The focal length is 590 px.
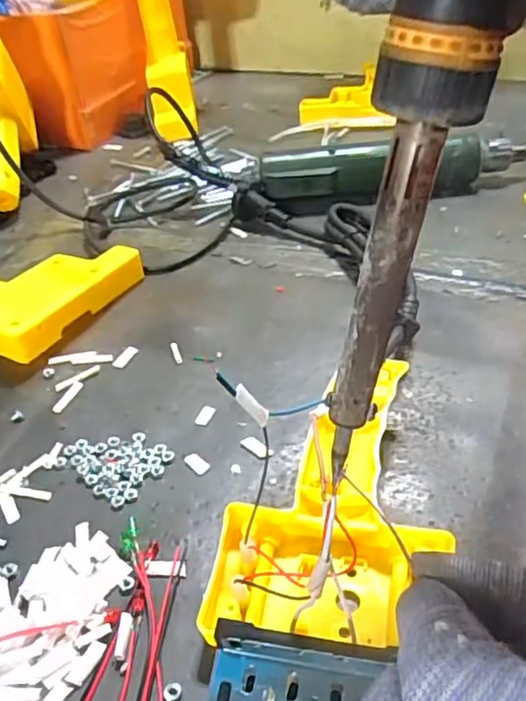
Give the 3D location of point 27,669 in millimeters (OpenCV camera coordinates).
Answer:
(-99, 133, 227)

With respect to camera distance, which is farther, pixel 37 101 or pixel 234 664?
pixel 37 101

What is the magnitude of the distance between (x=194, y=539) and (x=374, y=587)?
0.09 metres

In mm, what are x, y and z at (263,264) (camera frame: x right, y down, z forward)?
(-1, -63, 473)

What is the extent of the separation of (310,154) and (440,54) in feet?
1.36

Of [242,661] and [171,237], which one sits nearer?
[242,661]

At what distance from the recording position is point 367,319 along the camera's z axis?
0.543ft

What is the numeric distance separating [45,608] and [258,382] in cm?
17.8

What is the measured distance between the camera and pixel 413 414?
33.5 centimetres

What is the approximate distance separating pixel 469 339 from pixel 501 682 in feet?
0.98

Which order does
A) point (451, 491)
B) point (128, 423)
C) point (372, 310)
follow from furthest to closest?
point (128, 423)
point (451, 491)
point (372, 310)

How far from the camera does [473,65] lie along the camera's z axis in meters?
0.13

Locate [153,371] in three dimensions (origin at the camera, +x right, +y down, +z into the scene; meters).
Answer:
(-0.071, 0.015, 0.382)

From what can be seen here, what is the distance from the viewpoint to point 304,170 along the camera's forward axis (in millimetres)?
521

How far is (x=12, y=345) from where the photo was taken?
37.5cm

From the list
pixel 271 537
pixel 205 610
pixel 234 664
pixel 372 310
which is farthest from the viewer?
pixel 271 537

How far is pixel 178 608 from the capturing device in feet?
0.82

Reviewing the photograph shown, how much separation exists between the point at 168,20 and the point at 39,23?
0.430 feet

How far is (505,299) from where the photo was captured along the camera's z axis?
414mm

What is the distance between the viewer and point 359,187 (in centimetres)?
53.2

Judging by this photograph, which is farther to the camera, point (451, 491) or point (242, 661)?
point (451, 491)

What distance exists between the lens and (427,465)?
1.004ft

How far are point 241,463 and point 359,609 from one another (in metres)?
0.10
